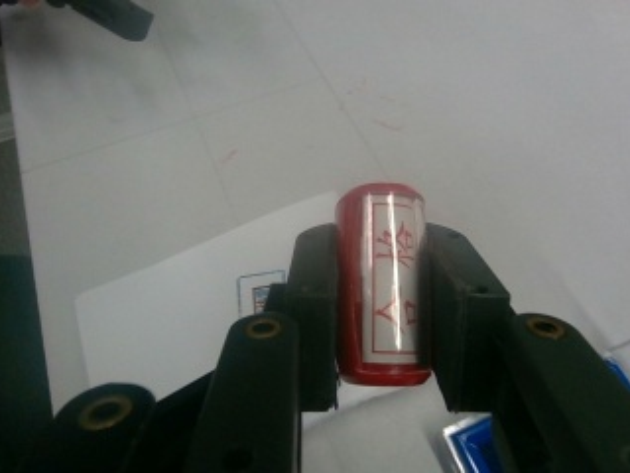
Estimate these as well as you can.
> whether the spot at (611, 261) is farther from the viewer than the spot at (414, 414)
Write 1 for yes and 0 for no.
1
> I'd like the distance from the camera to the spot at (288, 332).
That's 7 cm.
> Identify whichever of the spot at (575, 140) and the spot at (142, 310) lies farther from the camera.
That's the spot at (575, 140).
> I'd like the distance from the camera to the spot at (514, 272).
Close to 22 cm.
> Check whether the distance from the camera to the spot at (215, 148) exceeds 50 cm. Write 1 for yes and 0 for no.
0
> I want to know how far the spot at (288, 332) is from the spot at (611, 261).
23 cm
